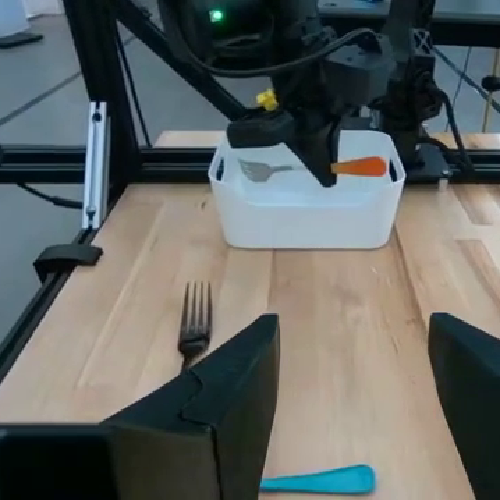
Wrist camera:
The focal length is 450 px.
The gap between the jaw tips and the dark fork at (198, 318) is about 303 mm.
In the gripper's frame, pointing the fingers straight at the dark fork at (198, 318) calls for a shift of 114 mm to the left and 134 mm down.
